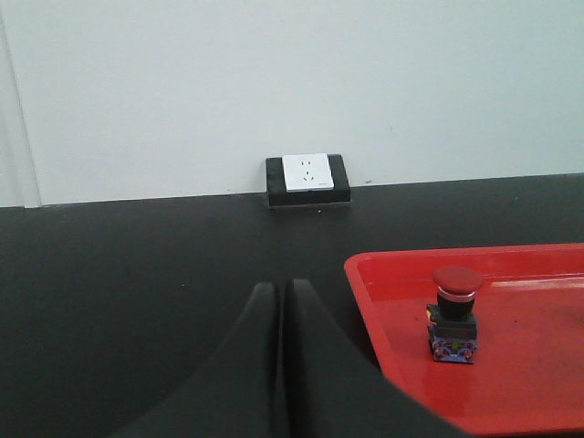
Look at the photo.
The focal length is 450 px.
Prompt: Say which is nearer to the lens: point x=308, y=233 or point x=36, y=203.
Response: Point x=308, y=233.

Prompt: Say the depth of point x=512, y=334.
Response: 422 mm.

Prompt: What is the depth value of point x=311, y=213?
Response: 758 mm.

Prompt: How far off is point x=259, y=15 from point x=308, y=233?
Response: 391 mm.

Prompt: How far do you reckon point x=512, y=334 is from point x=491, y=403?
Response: 102 mm.

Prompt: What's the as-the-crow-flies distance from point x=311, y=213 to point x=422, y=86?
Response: 329 mm.

